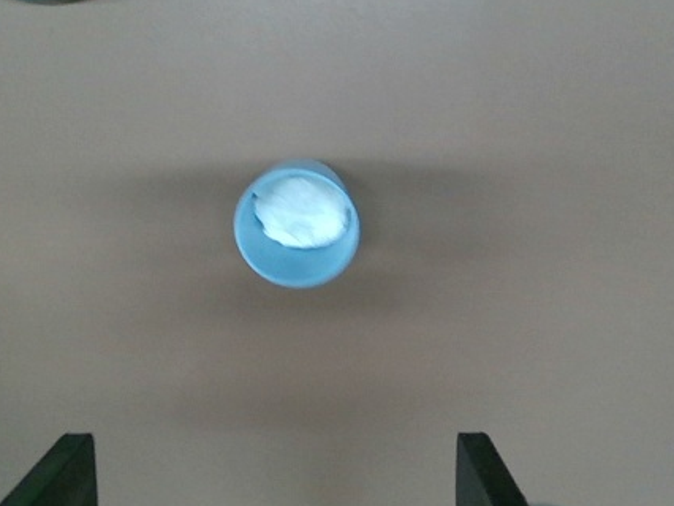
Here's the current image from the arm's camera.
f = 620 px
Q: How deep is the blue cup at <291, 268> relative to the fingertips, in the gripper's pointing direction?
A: 0.266 metres
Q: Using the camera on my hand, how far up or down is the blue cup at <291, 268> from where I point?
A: up: 0.002 metres
